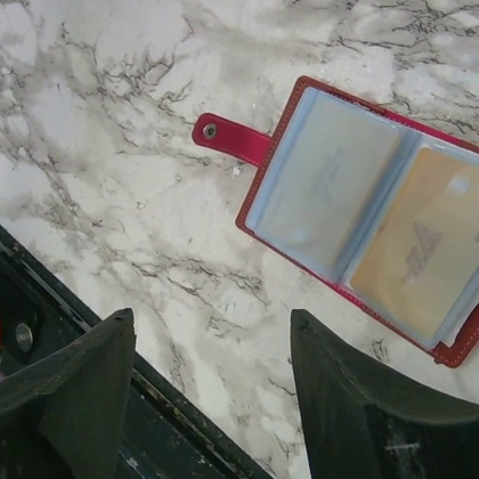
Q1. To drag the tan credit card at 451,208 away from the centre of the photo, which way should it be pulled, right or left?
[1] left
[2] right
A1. 2

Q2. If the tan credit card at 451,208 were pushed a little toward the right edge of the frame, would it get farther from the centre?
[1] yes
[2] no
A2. 1

